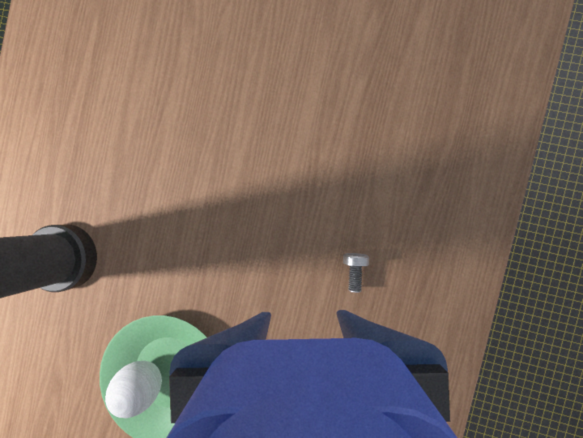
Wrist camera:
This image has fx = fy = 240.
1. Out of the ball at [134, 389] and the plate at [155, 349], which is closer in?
The ball
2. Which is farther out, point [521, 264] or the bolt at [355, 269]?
Point [521, 264]
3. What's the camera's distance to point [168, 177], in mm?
About 324 mm
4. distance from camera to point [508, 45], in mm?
About 289 mm
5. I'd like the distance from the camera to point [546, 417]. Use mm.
About 1160 mm
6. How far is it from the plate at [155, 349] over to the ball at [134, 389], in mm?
About 55 mm
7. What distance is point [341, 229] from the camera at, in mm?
About 306 mm
